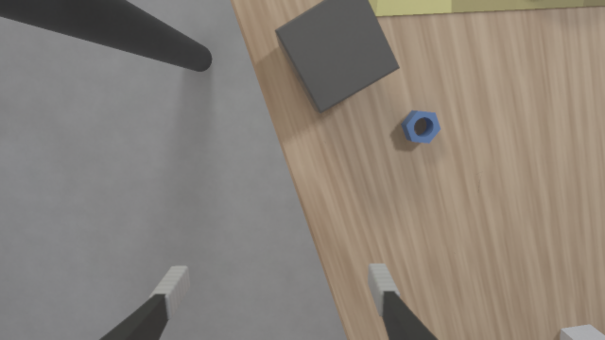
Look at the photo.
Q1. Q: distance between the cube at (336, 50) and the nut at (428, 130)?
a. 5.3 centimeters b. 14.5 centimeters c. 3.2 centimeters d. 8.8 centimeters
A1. d

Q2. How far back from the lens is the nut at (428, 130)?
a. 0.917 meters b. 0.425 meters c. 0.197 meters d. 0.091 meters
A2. c

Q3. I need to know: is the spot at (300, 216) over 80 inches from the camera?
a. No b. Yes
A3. a

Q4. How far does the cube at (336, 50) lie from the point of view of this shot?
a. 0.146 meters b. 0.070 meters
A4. a

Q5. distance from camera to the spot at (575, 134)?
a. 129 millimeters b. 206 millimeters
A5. b

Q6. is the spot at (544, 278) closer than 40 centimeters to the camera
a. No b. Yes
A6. b

